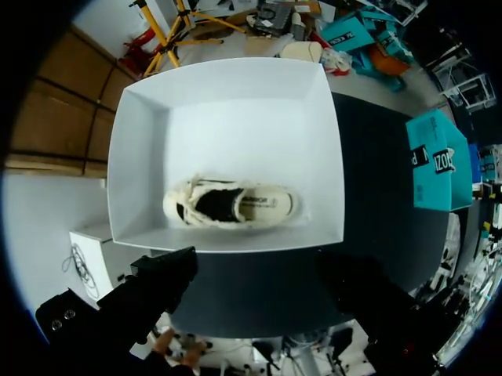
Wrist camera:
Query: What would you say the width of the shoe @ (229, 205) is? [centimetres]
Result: 7.2 cm
